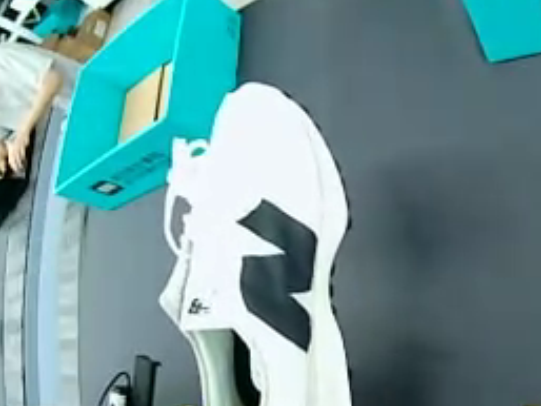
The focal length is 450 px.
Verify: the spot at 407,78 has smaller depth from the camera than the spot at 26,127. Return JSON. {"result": true}
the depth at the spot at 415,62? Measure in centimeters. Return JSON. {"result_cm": 52.9}
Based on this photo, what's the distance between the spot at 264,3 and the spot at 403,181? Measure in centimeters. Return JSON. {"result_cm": 48.0}
